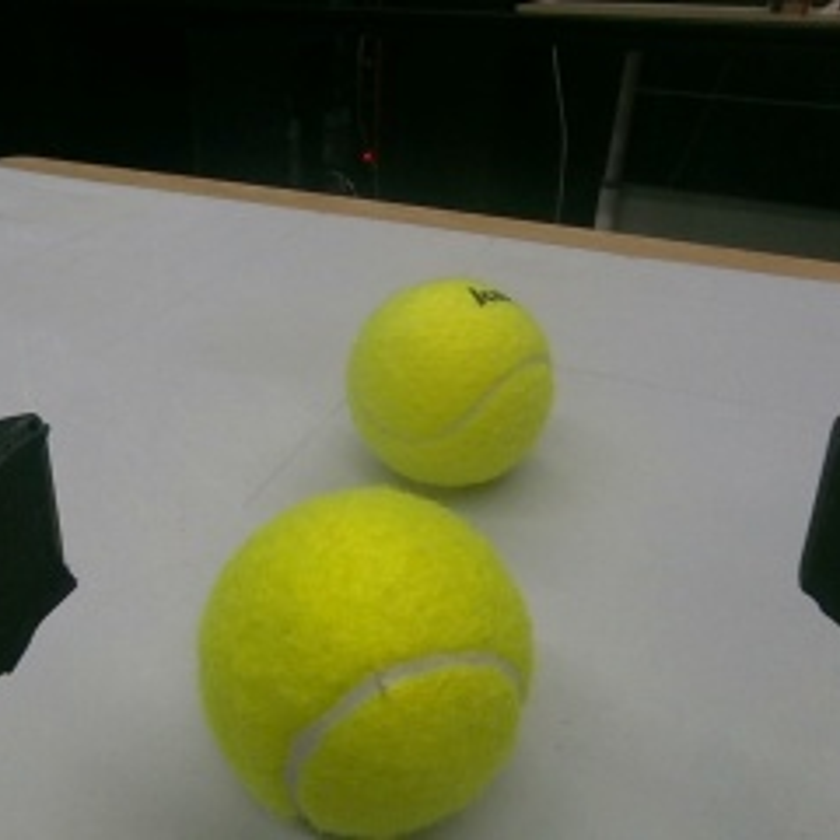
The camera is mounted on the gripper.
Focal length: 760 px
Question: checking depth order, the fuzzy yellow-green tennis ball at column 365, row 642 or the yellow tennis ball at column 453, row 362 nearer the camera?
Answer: The fuzzy yellow-green tennis ball is closer.

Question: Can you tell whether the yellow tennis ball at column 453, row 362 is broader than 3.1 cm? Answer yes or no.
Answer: yes

